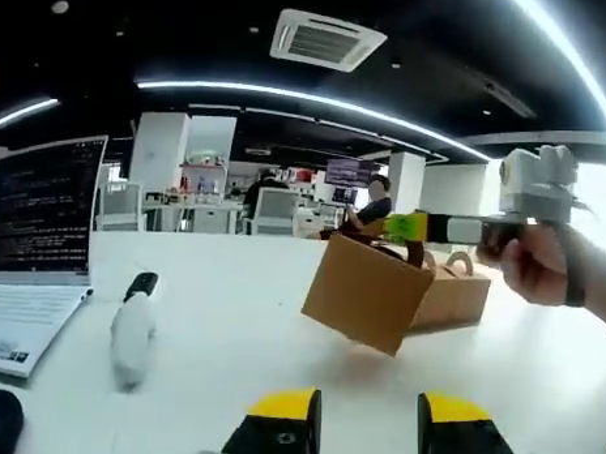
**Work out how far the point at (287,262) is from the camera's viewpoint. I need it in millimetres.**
Relative to the camera, the point at (287,262) sits at a depth of 741 mm.

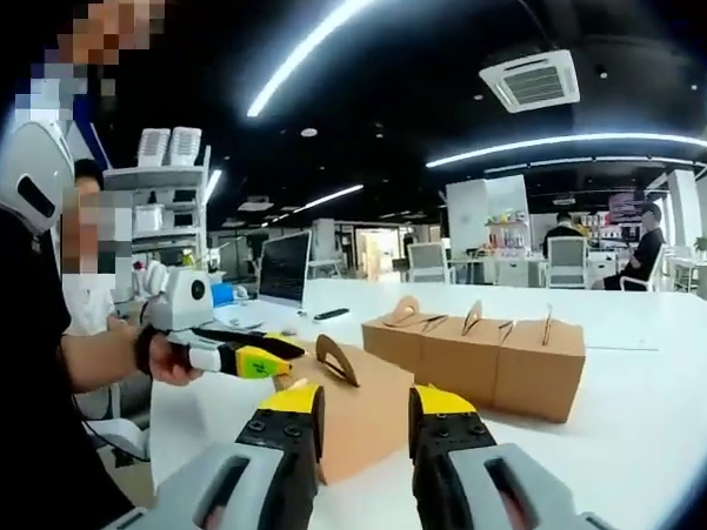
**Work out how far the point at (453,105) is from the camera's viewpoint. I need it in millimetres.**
Relative to the camera, the point at (453,105) sits at a depth of 2310 mm.

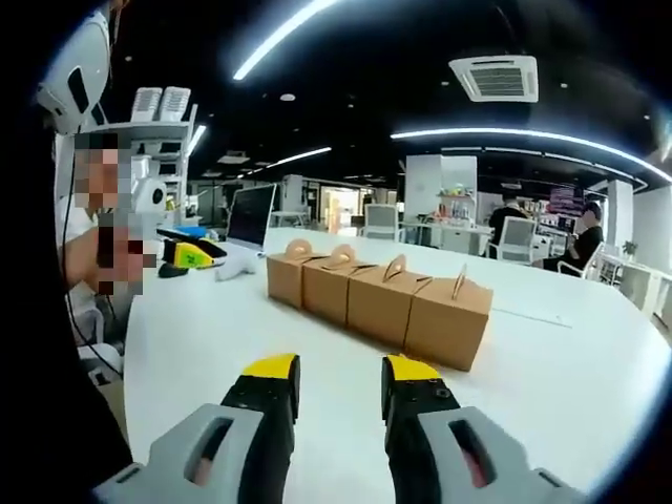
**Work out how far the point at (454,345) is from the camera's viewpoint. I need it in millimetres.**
Relative to the camera, the point at (454,345) sits at a depth of 221 mm.

